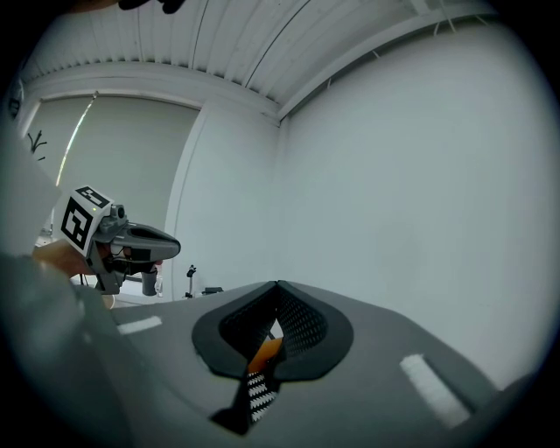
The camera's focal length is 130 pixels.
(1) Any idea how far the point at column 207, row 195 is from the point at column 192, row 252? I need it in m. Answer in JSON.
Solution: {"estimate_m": 0.58}
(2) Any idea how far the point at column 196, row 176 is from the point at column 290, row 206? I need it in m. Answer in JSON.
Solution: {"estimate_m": 0.99}
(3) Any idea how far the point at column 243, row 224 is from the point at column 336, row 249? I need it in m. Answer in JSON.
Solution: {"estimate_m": 0.97}
